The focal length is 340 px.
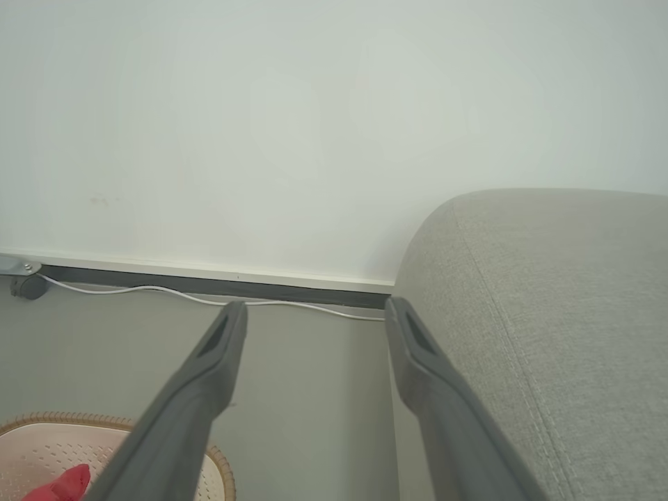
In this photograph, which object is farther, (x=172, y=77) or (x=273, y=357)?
(x=273, y=357)

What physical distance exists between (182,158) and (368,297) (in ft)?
1.473

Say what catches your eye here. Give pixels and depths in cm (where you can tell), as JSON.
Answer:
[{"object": "dark skirting strip", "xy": [213, 284], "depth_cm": 73.6}, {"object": "thin white cable", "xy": [163, 289]}, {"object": "small dark wheel", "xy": [30, 287], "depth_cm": 68.9}]

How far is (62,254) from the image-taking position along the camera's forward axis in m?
0.717

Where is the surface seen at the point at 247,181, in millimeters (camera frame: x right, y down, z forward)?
(-154, -121, 605)

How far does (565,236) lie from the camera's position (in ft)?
1.018

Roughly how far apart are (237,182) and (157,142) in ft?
0.475

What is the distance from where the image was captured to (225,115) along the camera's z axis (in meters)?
0.541

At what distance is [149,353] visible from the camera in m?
0.601

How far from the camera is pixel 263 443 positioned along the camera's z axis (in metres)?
0.481

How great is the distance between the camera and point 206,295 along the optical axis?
743mm

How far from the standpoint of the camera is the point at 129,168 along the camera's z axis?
23.51 inches

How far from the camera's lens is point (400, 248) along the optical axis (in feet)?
2.201

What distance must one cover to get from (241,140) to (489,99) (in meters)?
0.375

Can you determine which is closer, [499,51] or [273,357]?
[499,51]

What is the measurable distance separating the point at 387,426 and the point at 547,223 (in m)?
0.369

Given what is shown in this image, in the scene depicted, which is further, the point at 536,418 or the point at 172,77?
the point at 172,77

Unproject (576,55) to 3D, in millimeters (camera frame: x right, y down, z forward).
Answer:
(317, -255, 478)
